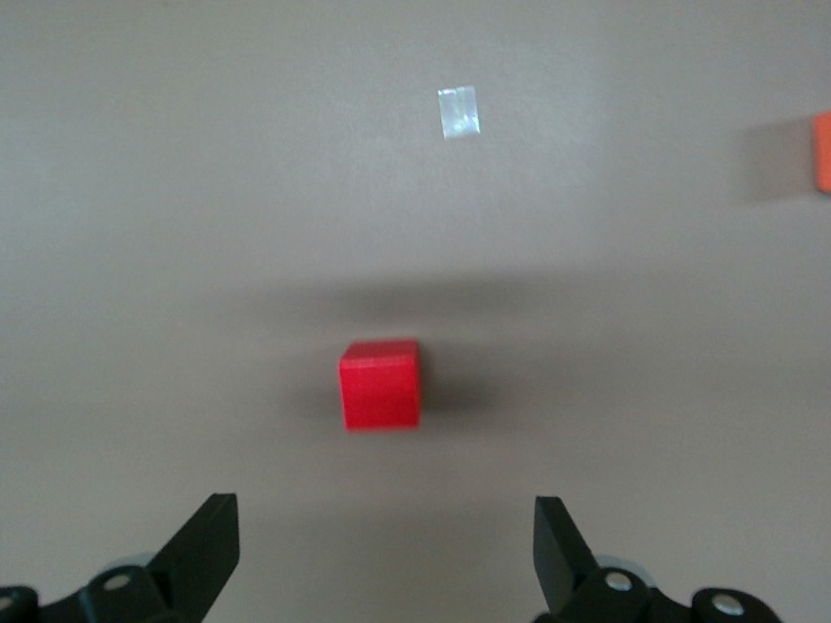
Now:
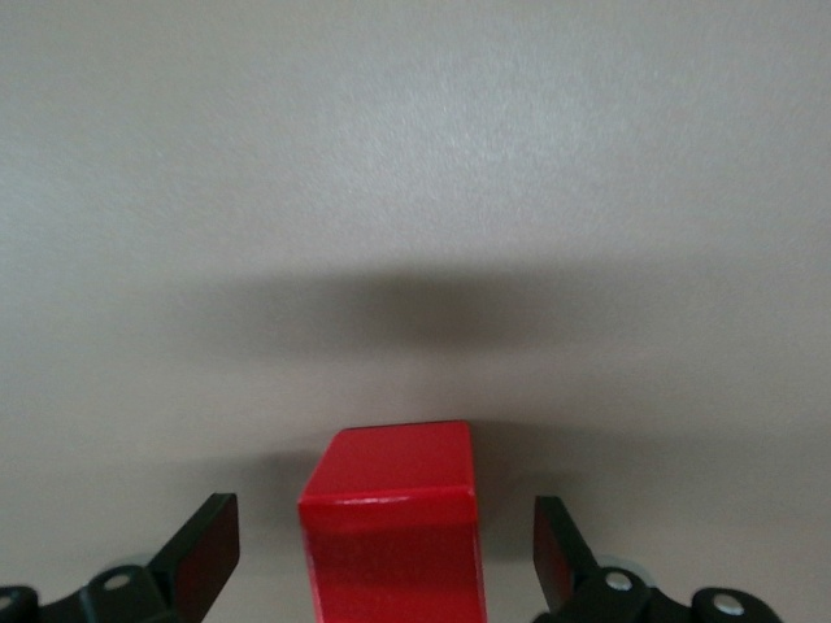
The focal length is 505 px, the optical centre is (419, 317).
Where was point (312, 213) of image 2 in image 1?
[342, 232]
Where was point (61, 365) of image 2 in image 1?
[210, 304]
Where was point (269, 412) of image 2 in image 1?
[316, 330]
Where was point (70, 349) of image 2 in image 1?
[215, 296]
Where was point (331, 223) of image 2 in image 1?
[352, 237]
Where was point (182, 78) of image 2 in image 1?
[282, 165]
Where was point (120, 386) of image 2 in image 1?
[240, 315]
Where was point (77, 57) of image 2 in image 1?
[231, 153]
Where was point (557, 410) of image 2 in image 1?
[460, 333]
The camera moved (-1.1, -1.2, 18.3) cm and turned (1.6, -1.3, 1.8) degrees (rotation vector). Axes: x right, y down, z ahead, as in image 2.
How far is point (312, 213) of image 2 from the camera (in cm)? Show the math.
Match in image 1: (342, 232)
Lens distortion: small
With the camera's turn undone = (342, 232) rotated by (-1.6, 1.3, -1.8) degrees = (352, 249)
Parallax in x = 352 - 312 = 40 px
Pixels from centre = 352 - 419 = -67 px
Depth = (focal length × move right - pixels from centre × move ahead) / parallax = (505 × (-1.1) - (-67) × 18.3) / 40 = (-555.5 - (-1226.1)) / 40 = 670.6 / 40 = 16.8 cm
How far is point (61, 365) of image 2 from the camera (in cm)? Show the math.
Match in image 1: (210, 304)
Lens distortion: small
With the camera's turn undone = (210, 304) rotated by (-1.6, 1.3, -1.8) degrees = (223, 324)
Parallax in x = 223 - 61 = 162 px
Pixels from centre = 223 - 419 = -196 px
Depth = (focal length × move right - pixels from centre × move ahead) / parallax = (505 × (-1.1) - (-196) × 18.3) / 162 = (-555.5 - (-3586.8)) / 162 = 3031.3 / 162 = 18.7 cm
